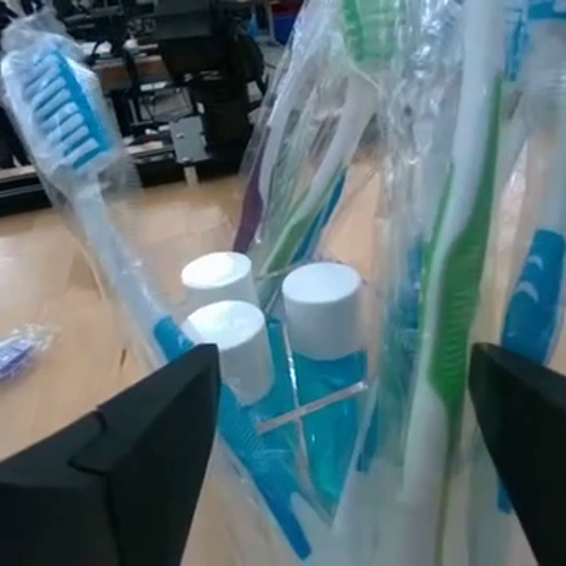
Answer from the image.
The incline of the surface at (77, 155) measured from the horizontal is 60°.
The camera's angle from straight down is 59°.
